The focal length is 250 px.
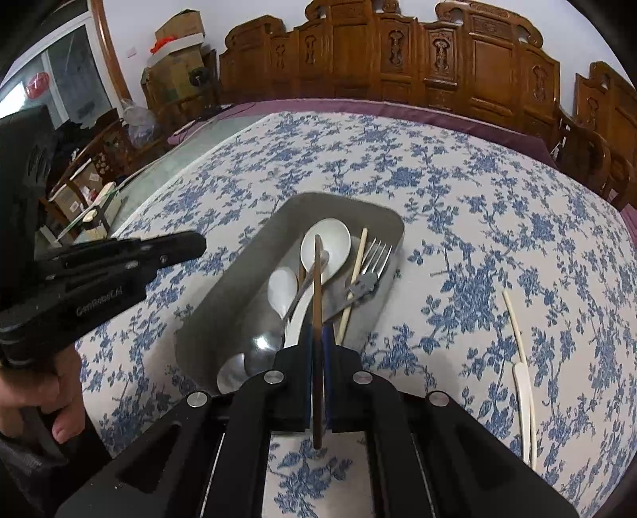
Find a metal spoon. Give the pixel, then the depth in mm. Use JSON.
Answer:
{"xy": [247, 358], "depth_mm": 201}

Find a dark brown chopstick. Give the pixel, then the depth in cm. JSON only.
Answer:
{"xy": [317, 299], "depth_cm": 13.6}

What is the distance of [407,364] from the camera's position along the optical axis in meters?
0.180

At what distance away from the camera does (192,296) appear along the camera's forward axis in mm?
256

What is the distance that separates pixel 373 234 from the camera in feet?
0.799

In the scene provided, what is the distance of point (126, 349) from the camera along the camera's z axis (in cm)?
22.2

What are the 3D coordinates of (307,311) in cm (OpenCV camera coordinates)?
(-0.7, 3.5, 19.9)

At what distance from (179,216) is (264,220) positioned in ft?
0.584

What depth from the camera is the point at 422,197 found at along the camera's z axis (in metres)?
0.302

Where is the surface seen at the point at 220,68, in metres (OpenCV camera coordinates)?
(-0.719, -1.497, 1.271)

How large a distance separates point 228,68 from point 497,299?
1.990m

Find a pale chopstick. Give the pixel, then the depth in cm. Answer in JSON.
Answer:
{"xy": [515, 334], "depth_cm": 16.9}

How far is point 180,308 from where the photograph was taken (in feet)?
0.818

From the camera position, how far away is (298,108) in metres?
1.020

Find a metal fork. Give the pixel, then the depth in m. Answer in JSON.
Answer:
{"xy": [368, 271], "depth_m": 0.228}

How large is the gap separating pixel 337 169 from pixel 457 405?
370mm

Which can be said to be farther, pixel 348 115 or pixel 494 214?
pixel 348 115

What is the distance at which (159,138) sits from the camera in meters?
1.304

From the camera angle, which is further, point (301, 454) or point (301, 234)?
point (301, 234)

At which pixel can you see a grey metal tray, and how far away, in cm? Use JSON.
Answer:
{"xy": [239, 271], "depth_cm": 21.2}

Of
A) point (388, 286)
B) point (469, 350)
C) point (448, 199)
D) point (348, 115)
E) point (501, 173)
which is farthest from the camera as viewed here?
point (348, 115)

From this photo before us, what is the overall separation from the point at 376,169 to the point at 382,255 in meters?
0.192

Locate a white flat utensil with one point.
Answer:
(523, 392)
